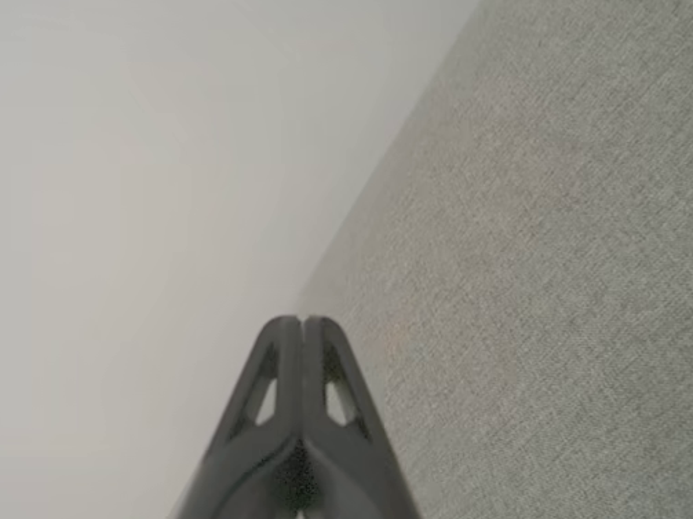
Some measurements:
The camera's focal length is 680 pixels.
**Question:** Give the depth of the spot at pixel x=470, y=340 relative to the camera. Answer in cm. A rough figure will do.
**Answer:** 27 cm

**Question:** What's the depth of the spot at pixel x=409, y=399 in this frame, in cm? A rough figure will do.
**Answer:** 30 cm

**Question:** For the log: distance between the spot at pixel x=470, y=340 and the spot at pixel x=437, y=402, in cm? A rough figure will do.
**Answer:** 3 cm

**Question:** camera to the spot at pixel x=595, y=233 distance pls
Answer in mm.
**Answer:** 232 mm

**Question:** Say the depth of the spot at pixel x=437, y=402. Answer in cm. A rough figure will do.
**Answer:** 28 cm

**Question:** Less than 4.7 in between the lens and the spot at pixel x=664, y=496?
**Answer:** no

